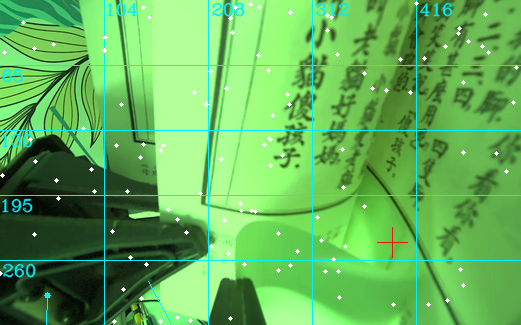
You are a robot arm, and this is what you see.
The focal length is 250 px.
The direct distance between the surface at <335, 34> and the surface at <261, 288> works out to 3.5in.
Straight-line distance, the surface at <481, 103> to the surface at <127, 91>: 5.8in.
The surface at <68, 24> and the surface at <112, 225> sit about 22.9in from each other.
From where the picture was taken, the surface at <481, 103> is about 3.1in away.
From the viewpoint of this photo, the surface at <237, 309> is 3.1in away.
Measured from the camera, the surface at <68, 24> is 18.3in away.
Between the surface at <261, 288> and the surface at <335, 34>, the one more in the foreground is the surface at <335, 34>.
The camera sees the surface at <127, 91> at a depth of 5.0in.
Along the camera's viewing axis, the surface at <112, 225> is 3.6in out.
